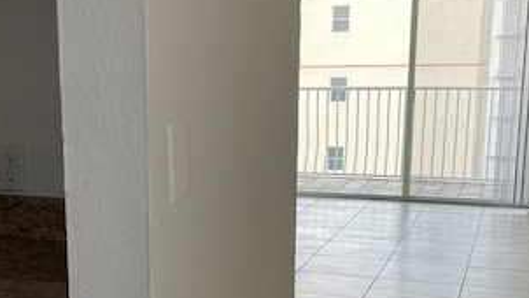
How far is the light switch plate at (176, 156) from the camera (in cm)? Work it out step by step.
Endpoints: (177, 120), (180, 198)
Real size ≈ 10.8 cm
Apparent size = √((180 − 177)² + (198 − 120)²) = 78 px
Focal length ≈ 840 px
Depth = focal length × real size / apparent size = 840 × 10.8 / 78 = 116.3 cm
